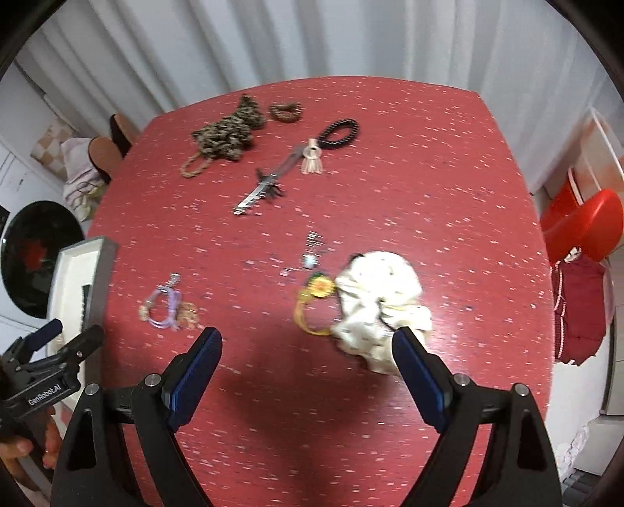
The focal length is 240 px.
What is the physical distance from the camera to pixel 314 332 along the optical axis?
204 millimetres

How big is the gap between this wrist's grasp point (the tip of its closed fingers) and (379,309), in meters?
0.058

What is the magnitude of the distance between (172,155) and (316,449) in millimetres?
470

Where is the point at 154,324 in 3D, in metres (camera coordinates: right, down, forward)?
(-0.177, 0.067, 0.235)

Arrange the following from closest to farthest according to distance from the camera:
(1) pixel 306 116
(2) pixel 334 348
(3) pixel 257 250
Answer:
(2) pixel 334 348, (3) pixel 257 250, (1) pixel 306 116

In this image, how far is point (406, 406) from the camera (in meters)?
0.167

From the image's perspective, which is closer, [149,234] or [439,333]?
[439,333]

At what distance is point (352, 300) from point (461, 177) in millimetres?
210

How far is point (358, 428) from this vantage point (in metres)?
0.169

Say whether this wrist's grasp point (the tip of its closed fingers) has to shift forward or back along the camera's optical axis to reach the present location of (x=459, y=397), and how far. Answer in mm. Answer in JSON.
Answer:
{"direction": "back", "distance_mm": 69}

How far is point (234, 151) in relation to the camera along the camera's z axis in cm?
28.7

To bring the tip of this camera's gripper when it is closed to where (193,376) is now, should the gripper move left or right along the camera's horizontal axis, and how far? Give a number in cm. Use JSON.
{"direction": "left", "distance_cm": 4.4}

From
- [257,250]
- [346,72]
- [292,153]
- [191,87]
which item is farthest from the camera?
[191,87]

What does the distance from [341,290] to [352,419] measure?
11.2cm

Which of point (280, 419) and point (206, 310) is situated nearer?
point (280, 419)

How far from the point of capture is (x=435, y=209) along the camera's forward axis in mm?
223

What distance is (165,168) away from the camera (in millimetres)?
335

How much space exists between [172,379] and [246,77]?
76.5 centimetres

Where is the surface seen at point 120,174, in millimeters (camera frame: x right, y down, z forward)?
(-405, -202, 377)

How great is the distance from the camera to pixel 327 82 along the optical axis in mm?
341

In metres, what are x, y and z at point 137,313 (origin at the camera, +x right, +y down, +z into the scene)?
(-0.215, 0.059, 0.247)

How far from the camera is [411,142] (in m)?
0.259

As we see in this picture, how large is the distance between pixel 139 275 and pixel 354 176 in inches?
11.81

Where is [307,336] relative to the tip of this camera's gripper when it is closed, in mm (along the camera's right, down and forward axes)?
(0, 24, 75)

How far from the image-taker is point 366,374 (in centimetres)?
18.4

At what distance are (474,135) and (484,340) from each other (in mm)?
288

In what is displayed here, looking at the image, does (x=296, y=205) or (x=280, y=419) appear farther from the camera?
(x=296, y=205)
